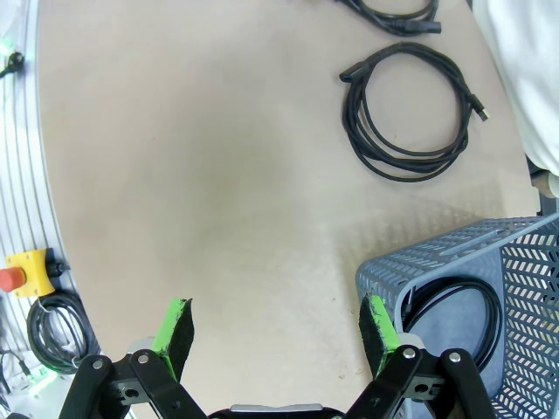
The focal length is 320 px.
Euclidean distance the red button located at (10,280) to point (147,145) ... 12.4in
camera-to-red button located at (10,280) distance ... 13.4in
estimated depth of point (279,333) ... 12.7in
point (88,89) depth ... 11.8in
